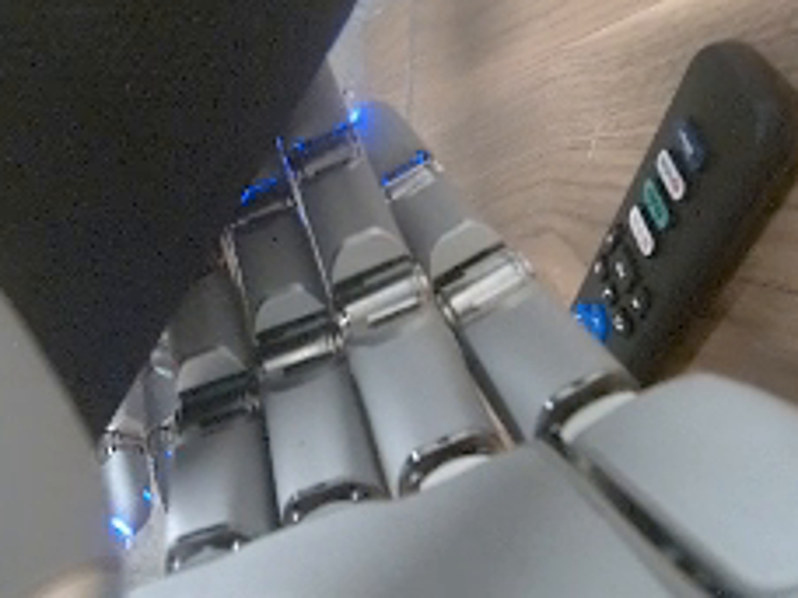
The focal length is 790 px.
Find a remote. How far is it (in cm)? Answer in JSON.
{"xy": [726, 148], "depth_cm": 19.7}
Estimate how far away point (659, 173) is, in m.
0.22
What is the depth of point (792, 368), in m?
0.20
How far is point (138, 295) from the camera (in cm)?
10.2
